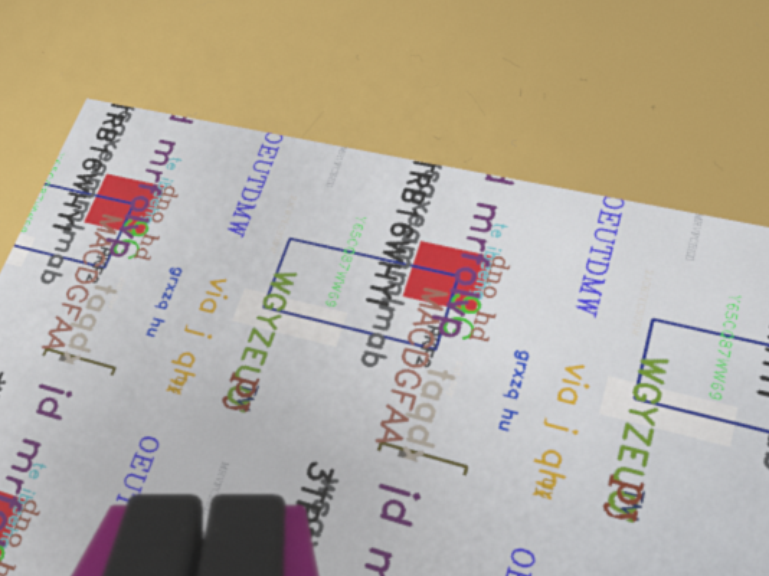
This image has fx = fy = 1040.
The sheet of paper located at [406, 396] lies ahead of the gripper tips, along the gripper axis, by 12.2 centimeters.
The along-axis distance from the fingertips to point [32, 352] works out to 14.7 centimeters.
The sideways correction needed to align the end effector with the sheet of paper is 3.5 centimeters right.
